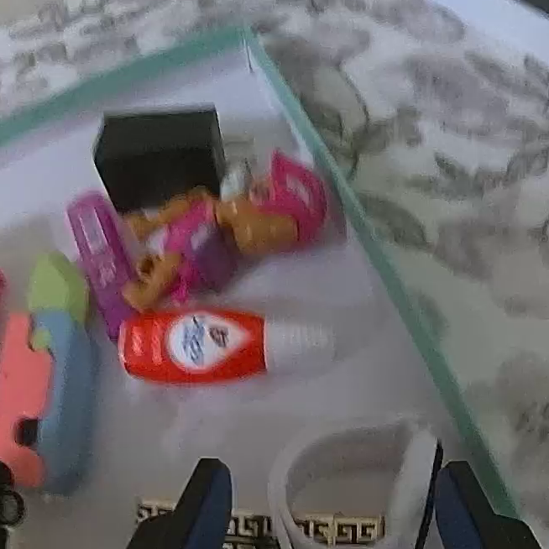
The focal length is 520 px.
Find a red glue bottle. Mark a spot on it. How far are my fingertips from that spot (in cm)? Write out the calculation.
Where the fingertips would meet: at (332, 477), depth: about 12.9 cm
Red glue bottle: at (176, 344), depth: about 17.3 cm
Ahead = object depth - fingertip depth = 17.3 - 12.9 = 4.4 cm
Right of the fingertips: about -5.3 cm
Down from the fingertips: about -3.3 cm
Total distance = sqrt(ahead^2 + right^2 + down^2) = sqrt(4.4^2 + (-5.3)^2 + (-3.3)^2) = 7.6 cm
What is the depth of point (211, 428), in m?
0.180
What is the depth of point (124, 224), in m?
0.219
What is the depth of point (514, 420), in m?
0.180
